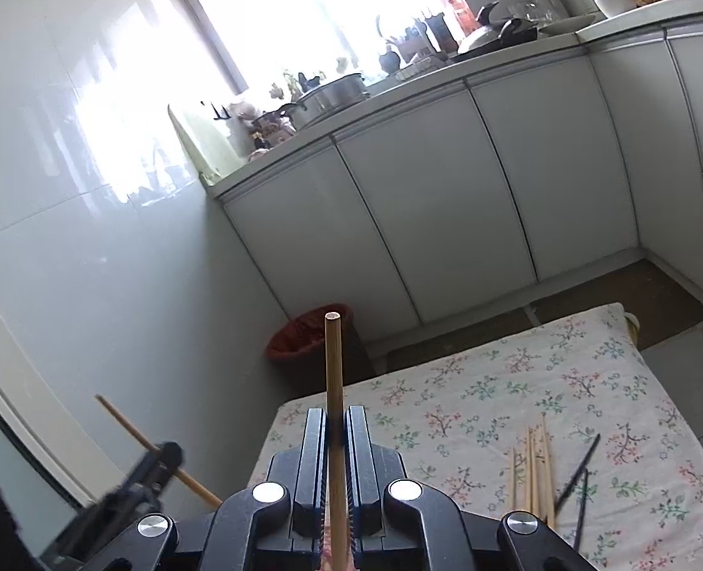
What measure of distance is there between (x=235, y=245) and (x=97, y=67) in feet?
2.301

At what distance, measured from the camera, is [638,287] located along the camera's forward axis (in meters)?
0.922

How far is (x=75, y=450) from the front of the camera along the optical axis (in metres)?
0.329

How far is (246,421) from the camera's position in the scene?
32.98 inches

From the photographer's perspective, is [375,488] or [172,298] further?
[172,298]

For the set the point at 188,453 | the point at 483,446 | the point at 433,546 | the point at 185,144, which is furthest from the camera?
the point at 185,144

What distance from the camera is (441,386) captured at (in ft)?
1.769

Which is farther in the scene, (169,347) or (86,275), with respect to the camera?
(169,347)

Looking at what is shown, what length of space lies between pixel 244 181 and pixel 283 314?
0.447 m

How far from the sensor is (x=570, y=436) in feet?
1.163

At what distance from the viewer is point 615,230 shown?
0.966 metres

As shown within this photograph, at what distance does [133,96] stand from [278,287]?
76.1cm

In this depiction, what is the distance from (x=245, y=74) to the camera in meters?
1.521

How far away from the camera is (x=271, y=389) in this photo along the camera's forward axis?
0.986 metres

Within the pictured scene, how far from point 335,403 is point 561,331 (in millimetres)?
518

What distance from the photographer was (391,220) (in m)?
1.056

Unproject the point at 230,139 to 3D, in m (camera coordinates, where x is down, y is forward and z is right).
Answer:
(-0.556, 1.289, -0.444)

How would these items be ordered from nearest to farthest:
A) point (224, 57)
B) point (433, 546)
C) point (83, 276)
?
point (433, 546) < point (83, 276) < point (224, 57)

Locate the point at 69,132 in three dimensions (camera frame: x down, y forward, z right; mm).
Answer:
(-355, 599, -604)

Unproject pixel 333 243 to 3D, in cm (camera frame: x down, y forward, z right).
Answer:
(-12.4, 110.4, -5.1)

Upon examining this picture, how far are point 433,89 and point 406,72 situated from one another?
49.4 cm

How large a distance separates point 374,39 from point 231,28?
68.3 centimetres

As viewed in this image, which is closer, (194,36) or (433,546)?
(433,546)
